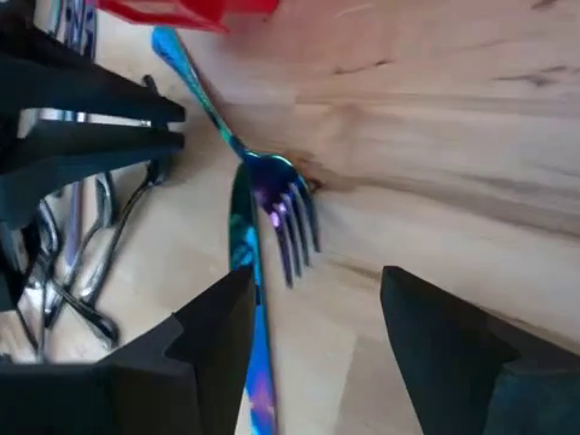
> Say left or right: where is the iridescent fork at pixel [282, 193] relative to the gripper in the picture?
Left.
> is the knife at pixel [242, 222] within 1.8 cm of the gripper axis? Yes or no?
No.
